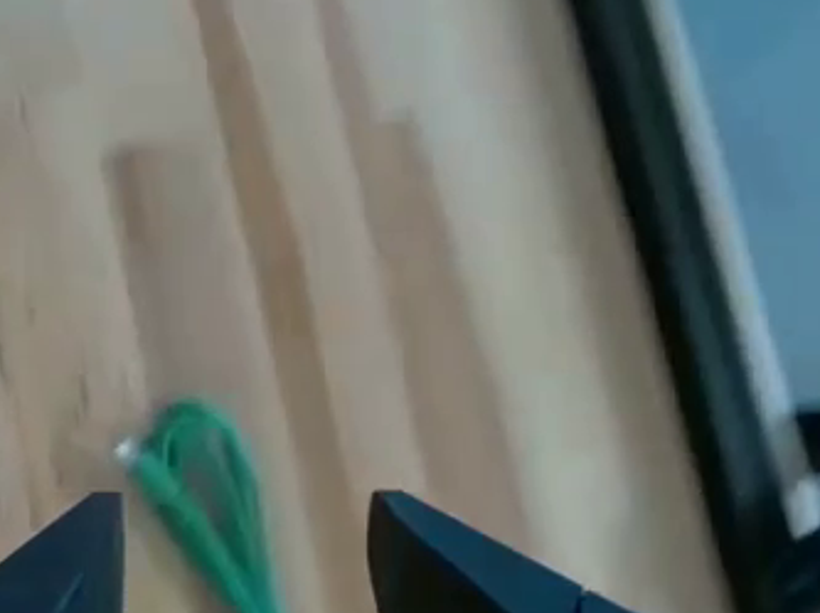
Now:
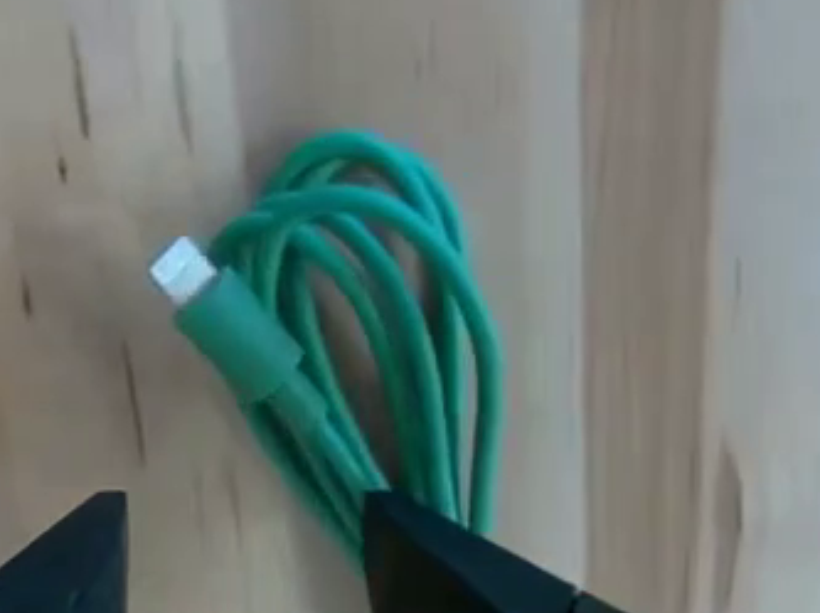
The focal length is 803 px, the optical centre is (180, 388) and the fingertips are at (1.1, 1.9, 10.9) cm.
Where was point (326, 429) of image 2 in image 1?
[198, 525]
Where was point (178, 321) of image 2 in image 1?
[131, 474]
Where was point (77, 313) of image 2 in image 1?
[82, 483]
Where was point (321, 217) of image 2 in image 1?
[184, 427]
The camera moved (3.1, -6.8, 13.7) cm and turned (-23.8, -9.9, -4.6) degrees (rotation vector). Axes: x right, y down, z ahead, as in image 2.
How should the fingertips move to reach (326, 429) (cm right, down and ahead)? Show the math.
Match in image 1: (198, 525)
Lens distortion: small
Corrected for the turn = (198, 525) rotated by (23.8, 9.9, 4.6) degrees = (344, 192)
Disparity in y = 192 - 429 = -237 px
Pixels from centre = 192 - 388 = -196 px
Depth = (focal length × move down - pixels from centre × move ahead) / disparity = (803 × (-6.8) - (-196) × 13.7) / (-237) = (-5460.4 - (-2685.2)) / (-237) = -2775.2 / (-237) = 11.7 cm
Right of the camera = (x - centre x) × depth / focal length = (326 - 180) × 11.7 / 803 = 2.1 cm
Down from the camera = (y - centre y) × depth / focal length = (429 - 388) × 11.7 / 803 = 0.6 cm
From the fingertips = (right, down, depth) - fingertips = (2.1, 0.6, 11.7) - (1.1, 1.9, 10.9) = (1.0, -1.3, 0.8) cm
Between the fingers? maybe
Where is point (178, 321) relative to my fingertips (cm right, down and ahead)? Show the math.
Match in image 1: (131, 474)
Lens distortion: small
Corrected for the turn = (131, 474) rotated by (23.8, 9.9, 4.6) degrees = (280, 132)
Disparity in y = 132 - 321 = -189 px
Pixels from centre = 132 - 388 = -256 px
Depth = (focal length × move down - pixels from centre × move ahead) / disparity = (803 × (-6.8) - (-256) × 13.7) / (-189) = (-5460.4 - (-3507.2)) / (-189) = -1953.2 / (-189) = 10.3 cm
Right of the camera = (x - centre x) × depth / focal length = (178 - 180) × 10.3 / 803 = 0.0 cm
Down from the camera = (y - centre y) × depth / focal length = (321 - 388) × 10.3 / 803 = -0.9 cm
From the fingertips = (right, down, depth) - fingertips = (0.0, -0.9, 10.3) - (1.1, 1.9, 10.9) = (-1.1, -2.8, -0.6) cm
Between the fingers? no
